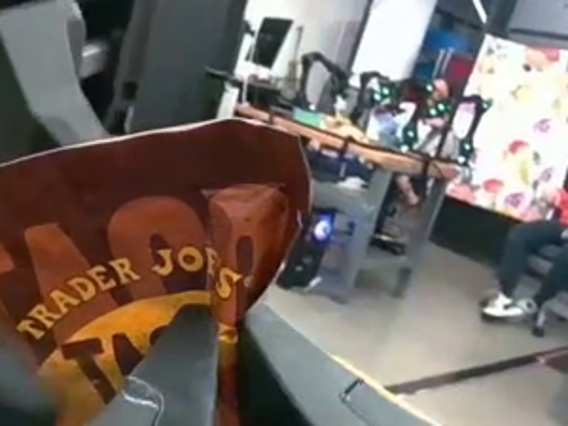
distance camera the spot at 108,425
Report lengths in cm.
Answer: roughly 6.1 centimetres
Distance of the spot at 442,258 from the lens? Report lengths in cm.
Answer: roughly 543.5 centimetres
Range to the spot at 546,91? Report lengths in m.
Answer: roughly 4.843 metres
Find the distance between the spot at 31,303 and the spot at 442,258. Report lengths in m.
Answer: roughly 5.504 metres
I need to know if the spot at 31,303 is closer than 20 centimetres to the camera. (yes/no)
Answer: yes
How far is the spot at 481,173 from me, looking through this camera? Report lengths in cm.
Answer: roughly 509.9 centimetres
